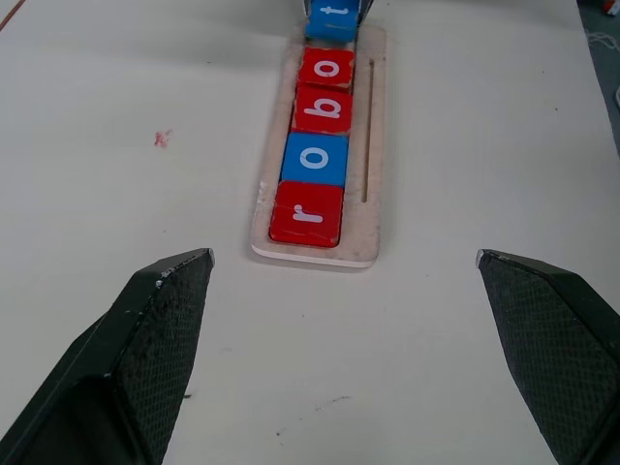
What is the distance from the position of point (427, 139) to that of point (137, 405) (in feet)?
0.625

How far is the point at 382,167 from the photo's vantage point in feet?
0.644

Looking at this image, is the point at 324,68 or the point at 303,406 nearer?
the point at 303,406

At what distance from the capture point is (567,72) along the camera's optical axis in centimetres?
24.0

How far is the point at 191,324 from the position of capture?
0.086 m

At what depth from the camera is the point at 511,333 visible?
0.086 meters

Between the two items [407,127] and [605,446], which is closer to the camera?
[605,446]

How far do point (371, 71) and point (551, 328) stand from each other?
7.60 inches

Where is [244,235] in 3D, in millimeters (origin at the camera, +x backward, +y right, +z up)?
(-177, -30, -1)

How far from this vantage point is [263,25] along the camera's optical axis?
0.242 m

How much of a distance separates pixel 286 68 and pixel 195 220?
0.360 ft

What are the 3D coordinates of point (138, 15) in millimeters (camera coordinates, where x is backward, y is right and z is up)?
(-240, -109, 138)

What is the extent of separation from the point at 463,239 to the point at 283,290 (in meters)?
0.088

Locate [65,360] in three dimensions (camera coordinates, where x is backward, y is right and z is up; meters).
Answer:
(-0.059, -0.038, -0.020)

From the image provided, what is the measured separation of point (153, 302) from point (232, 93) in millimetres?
173

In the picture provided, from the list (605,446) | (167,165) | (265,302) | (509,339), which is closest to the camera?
(605,446)

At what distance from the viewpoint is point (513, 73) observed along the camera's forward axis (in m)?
0.237

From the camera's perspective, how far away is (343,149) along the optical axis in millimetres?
196

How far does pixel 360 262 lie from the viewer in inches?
6.76

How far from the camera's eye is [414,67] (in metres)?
0.233

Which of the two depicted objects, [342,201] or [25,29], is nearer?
[342,201]

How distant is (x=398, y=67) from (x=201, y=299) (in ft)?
0.653

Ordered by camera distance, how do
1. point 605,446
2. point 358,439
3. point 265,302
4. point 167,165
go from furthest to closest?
point 167,165, point 265,302, point 358,439, point 605,446
